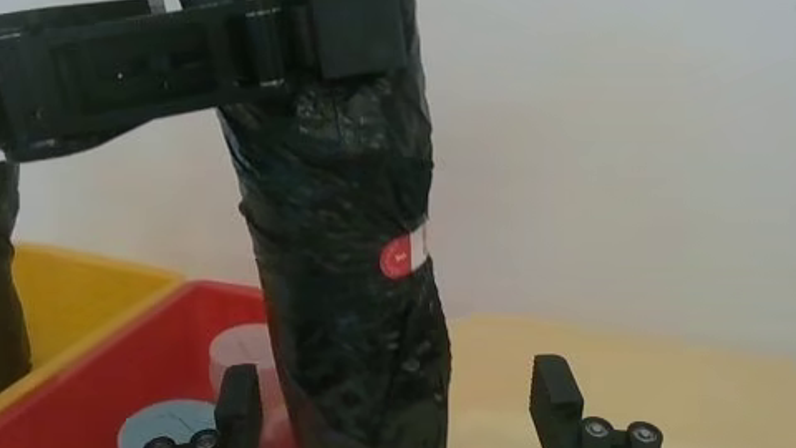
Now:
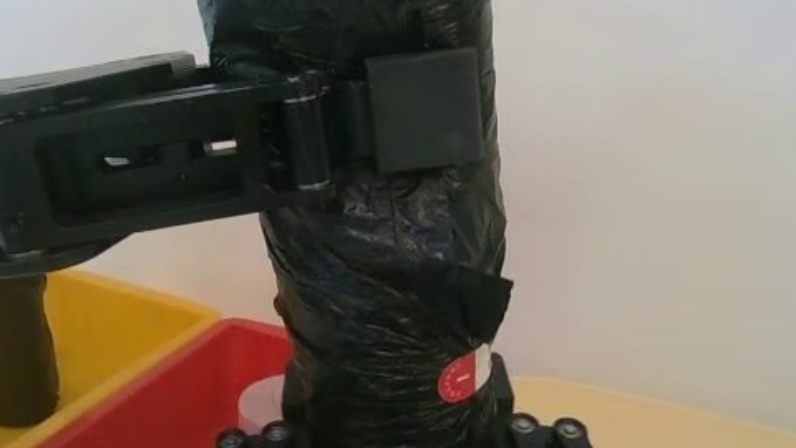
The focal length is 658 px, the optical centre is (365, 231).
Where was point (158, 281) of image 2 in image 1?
[121, 253]
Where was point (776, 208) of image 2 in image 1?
[692, 150]
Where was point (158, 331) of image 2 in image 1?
[125, 297]
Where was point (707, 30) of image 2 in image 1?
out of view
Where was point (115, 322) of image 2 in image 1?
[82, 292]
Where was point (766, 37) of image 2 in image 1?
out of view
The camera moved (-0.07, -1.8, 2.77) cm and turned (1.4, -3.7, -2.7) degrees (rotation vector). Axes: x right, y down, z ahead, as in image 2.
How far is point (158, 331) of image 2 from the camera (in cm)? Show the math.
Match in image 1: (125, 297)
Lens distortion: small
With the camera's turn undone = (125, 297) rotated by (-1.4, 3.7, 2.7) degrees = (168, 302)
Disparity in y = 302 - 331 = -29 px
Pixels from centre = 302 - 231 = 71 px
Depth = (focal length * move down - pixels from centre * move ahead) / disparity = (658 * (-1.8) - 71 * 2.77) / (-29) = (-1184.4 - 196.67) / (-29) = -1381.07 / (-29) = 47.6 cm
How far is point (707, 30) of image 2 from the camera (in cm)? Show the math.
Match in image 1: out of view, so can't triangulate
Estimated depth ≈ 37.4 cm
